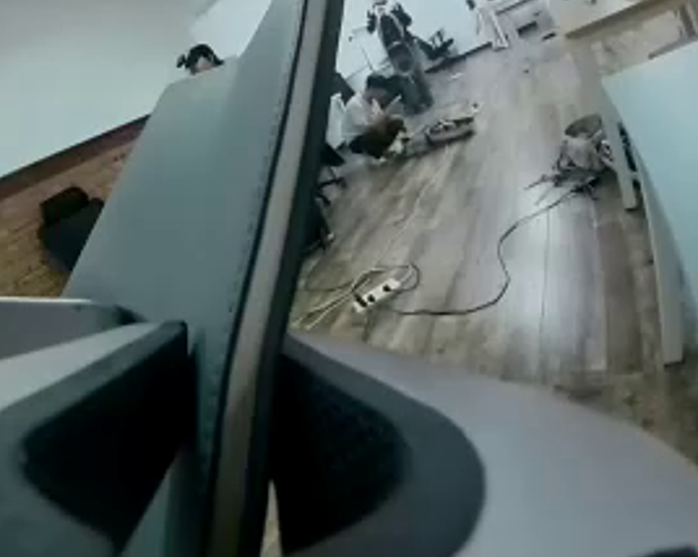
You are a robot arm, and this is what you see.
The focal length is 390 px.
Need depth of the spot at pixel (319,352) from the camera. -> 0.10 m
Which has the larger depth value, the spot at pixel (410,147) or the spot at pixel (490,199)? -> the spot at pixel (410,147)
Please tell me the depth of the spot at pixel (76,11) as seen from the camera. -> 2.09 m
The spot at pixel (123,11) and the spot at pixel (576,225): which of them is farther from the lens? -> the spot at pixel (123,11)
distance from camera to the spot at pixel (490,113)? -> 3.37 m
